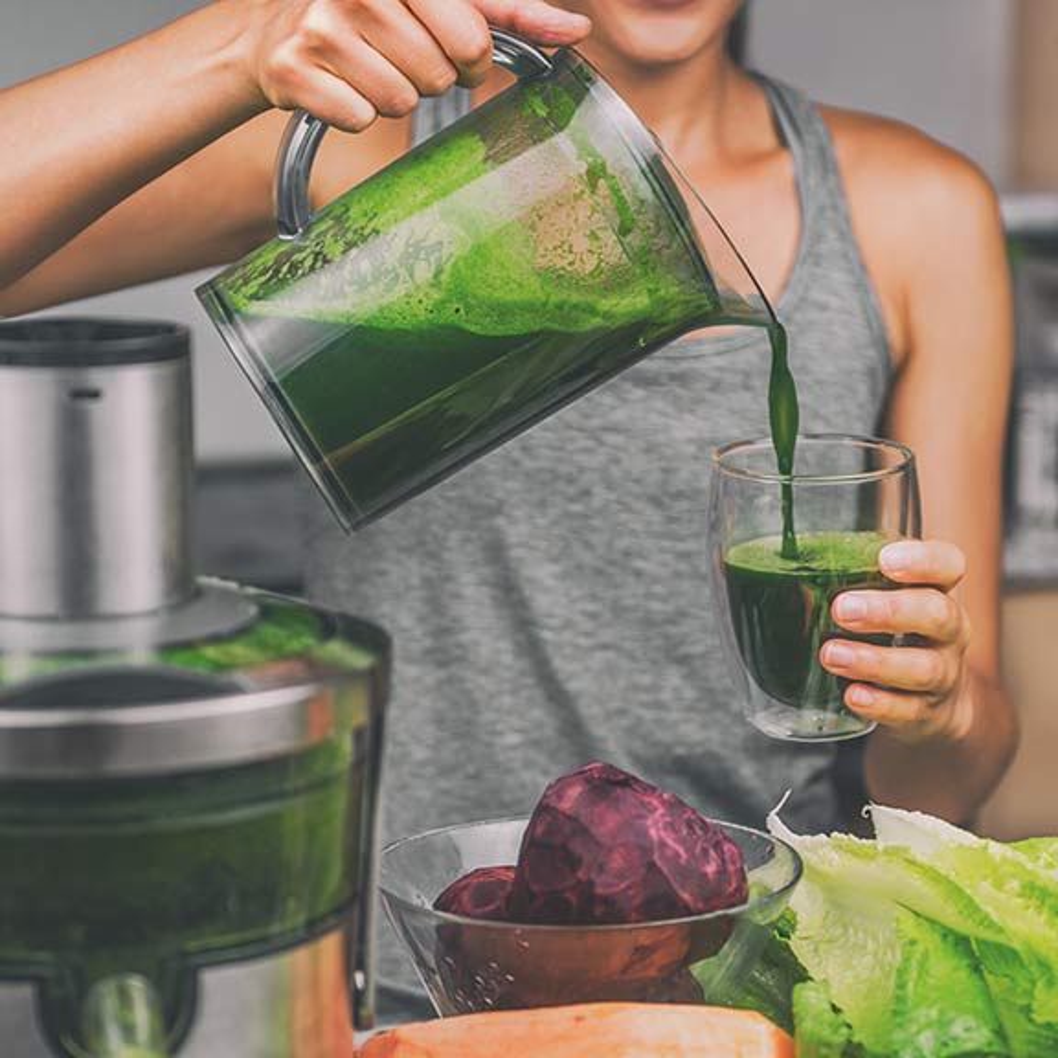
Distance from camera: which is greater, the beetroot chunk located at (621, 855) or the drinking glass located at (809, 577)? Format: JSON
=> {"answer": "drinking glass"}
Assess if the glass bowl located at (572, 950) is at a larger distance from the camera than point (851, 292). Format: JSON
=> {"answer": false}
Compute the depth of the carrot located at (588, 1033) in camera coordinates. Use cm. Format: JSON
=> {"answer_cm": 93.9}
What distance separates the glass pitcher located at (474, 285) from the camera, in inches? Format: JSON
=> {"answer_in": 40.6}
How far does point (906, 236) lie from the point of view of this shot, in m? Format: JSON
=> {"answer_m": 1.665}
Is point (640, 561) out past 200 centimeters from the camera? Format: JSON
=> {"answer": false}
